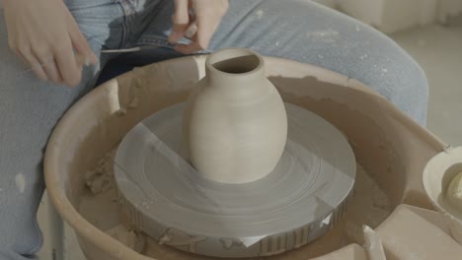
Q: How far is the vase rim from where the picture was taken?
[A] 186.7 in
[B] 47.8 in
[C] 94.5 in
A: [B]
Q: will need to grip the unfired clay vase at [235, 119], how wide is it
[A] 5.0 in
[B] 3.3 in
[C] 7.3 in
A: [A]
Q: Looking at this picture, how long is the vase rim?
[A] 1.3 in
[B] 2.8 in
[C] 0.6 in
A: [B]
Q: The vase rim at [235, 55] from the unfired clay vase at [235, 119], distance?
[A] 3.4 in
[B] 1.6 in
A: [A]
